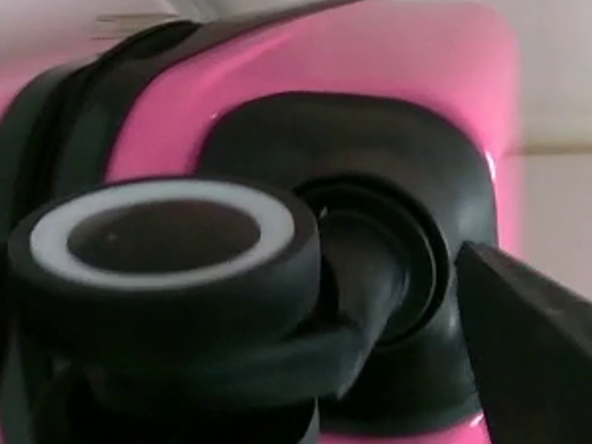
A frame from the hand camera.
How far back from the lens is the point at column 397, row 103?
20 centimeters
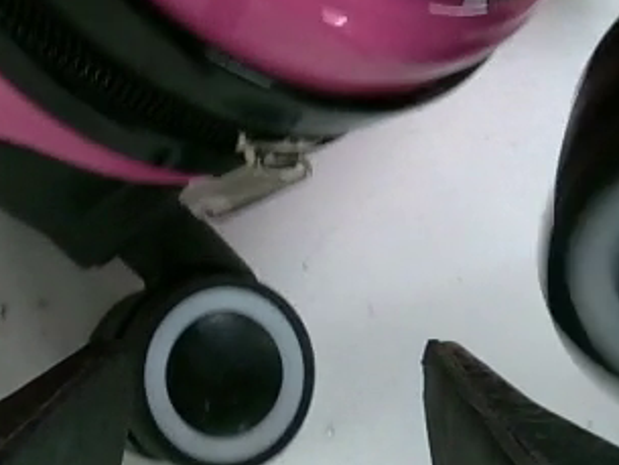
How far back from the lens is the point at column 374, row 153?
32 centimeters
